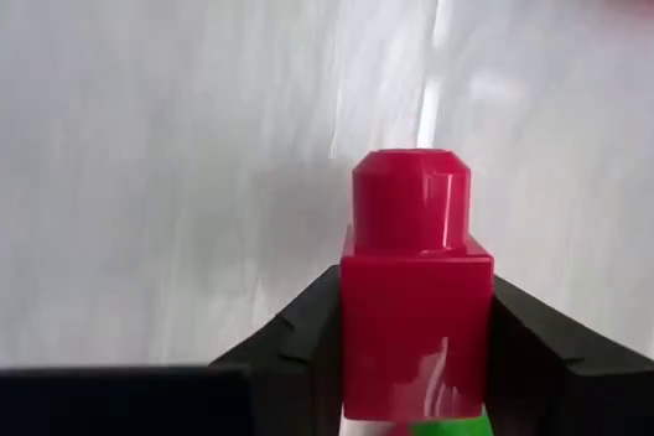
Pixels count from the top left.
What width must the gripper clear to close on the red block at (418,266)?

31 millimetres.

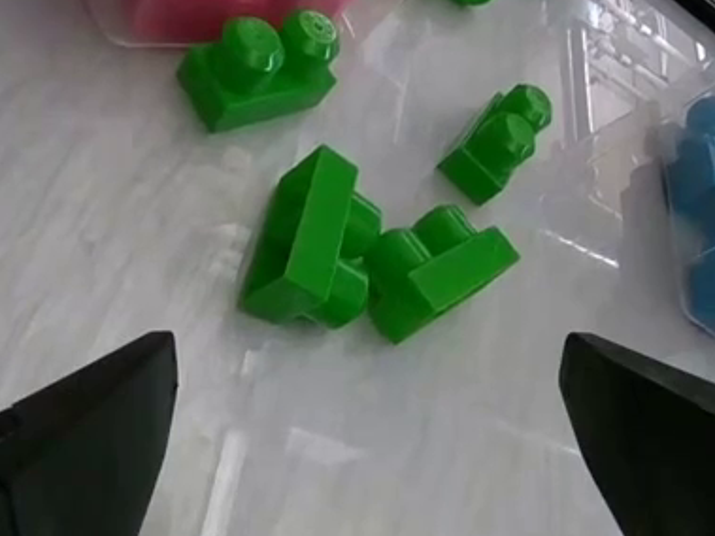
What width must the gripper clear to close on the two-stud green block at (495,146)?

32 millimetres.

